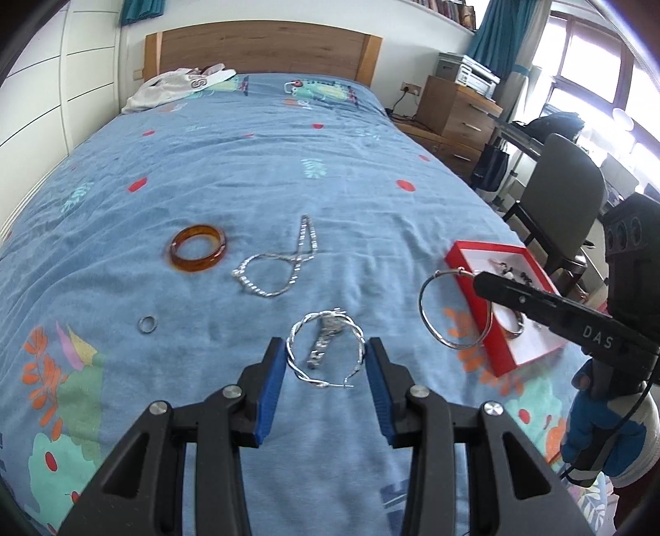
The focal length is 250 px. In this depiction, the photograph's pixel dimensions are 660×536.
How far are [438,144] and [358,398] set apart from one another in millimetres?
1798

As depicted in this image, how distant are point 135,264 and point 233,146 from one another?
375 millimetres

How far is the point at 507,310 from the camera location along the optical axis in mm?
321

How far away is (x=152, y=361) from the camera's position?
0.633 ft

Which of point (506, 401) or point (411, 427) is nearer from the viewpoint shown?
point (411, 427)

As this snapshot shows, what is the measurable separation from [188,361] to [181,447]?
0.167 m

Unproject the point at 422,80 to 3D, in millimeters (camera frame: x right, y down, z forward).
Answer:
(738, -1518, 1407)

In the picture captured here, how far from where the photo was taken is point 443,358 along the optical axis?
24.7 cm

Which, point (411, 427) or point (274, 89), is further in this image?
point (274, 89)

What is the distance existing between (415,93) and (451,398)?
2.084m

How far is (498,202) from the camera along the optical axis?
1.644 meters

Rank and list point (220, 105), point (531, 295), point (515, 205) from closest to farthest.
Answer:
1. point (531, 295)
2. point (220, 105)
3. point (515, 205)

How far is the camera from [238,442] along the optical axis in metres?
0.064

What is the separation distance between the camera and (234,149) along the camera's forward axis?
1.604 feet

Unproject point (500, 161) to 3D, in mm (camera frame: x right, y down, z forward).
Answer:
(1215, -810, 1327)

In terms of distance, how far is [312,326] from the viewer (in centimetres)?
25.3

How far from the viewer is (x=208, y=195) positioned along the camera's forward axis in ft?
1.162

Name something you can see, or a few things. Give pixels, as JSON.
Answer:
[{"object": "twisted silver hoop earring", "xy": [328, 351]}, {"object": "large plain silver hoop earring", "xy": [454, 309]}, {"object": "chair", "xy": [565, 198]}, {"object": "small silver ring", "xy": [147, 325]}, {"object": "amber bangle", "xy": [198, 248]}, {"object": "silver chain necklace", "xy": [281, 264]}]
